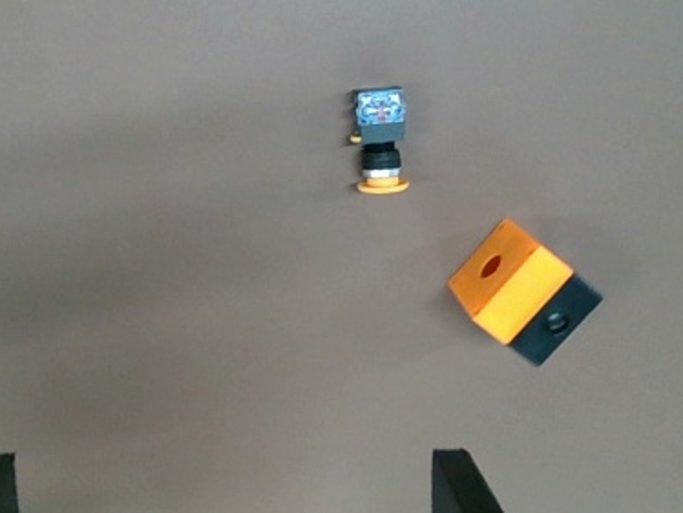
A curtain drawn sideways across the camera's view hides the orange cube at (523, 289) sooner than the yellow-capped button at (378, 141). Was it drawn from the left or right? right
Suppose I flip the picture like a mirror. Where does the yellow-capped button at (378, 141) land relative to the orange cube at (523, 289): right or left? right
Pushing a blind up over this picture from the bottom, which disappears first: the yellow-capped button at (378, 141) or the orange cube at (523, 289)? the orange cube
